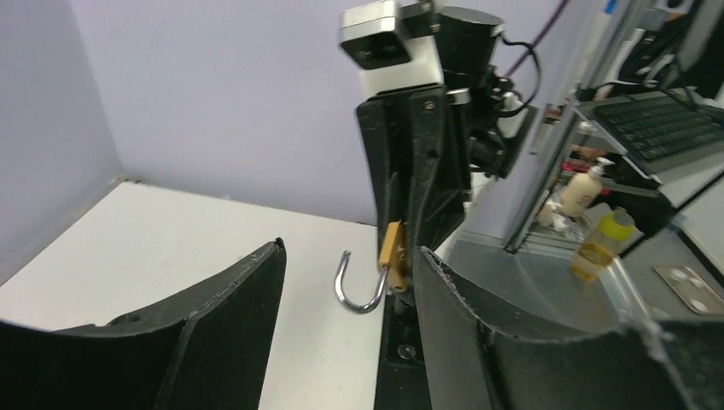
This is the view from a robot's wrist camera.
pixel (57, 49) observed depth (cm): 73
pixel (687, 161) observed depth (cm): 61
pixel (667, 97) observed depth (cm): 72
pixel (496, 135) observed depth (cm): 37
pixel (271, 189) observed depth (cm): 95
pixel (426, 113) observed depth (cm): 24
